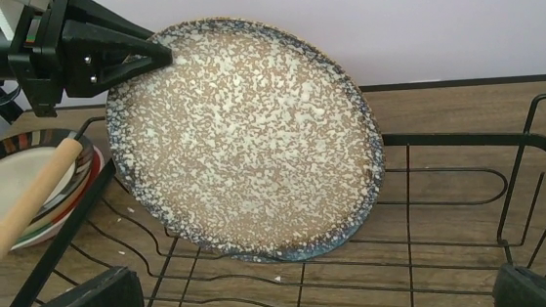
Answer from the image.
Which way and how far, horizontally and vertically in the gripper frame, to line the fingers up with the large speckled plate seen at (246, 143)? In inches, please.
2.7 in to the left and 3.0 in down
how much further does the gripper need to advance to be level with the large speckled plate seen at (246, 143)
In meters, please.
0.266 m
